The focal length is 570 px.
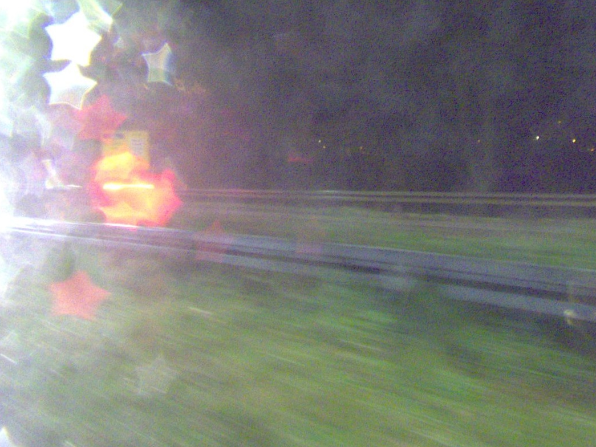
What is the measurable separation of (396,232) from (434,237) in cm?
47

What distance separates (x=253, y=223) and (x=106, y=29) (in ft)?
12.6

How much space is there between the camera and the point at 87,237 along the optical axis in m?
7.55

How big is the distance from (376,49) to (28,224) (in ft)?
26.1

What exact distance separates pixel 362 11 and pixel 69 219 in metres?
6.51

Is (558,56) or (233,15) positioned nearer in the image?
(233,15)

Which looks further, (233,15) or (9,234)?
(9,234)

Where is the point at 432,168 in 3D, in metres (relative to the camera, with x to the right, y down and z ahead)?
(5.03, -1.98, 20.90)

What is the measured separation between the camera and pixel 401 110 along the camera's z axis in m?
20.9

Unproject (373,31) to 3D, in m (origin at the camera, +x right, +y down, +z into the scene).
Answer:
(0.30, -0.75, 2.23)

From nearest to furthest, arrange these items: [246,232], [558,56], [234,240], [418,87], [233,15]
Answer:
[233,15] → [234,240] → [246,232] → [558,56] → [418,87]

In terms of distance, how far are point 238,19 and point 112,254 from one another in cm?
546

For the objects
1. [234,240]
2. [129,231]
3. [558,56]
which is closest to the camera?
[234,240]

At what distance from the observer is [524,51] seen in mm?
15090

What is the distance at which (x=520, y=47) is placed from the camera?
15110mm

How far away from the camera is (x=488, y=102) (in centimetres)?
1915

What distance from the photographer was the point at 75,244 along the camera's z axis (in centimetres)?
823

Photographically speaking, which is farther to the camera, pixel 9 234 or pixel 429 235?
pixel 9 234

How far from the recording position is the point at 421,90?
68.6 feet

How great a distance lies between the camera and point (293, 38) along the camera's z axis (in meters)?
2.11

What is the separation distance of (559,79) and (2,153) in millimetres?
54745

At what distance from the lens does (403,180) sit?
20.1 metres

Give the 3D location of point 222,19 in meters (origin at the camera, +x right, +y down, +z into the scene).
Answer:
(-0.29, -0.75, 2.13)
